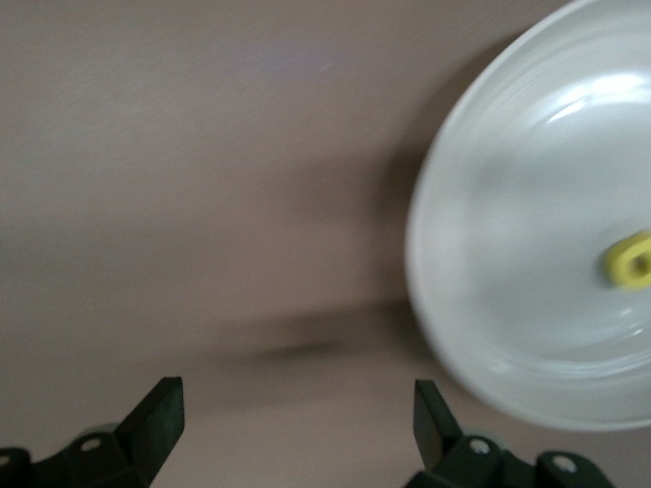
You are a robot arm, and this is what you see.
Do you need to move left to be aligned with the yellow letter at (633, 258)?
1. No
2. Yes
1.
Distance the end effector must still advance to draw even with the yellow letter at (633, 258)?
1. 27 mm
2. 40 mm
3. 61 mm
1.
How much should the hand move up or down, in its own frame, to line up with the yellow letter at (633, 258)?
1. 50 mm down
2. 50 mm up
2.
